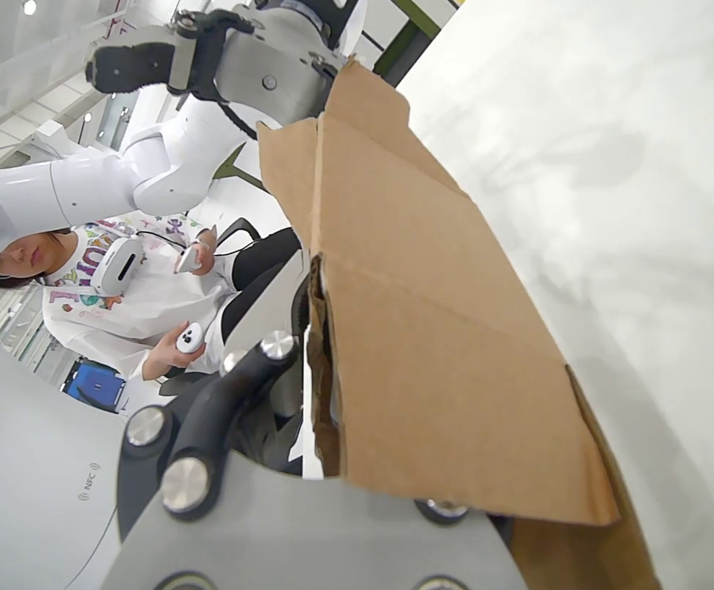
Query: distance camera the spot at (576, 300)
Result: 22.7 cm
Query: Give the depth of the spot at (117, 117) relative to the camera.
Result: 479.0 cm
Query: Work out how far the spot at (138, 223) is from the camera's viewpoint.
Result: 87.7 cm
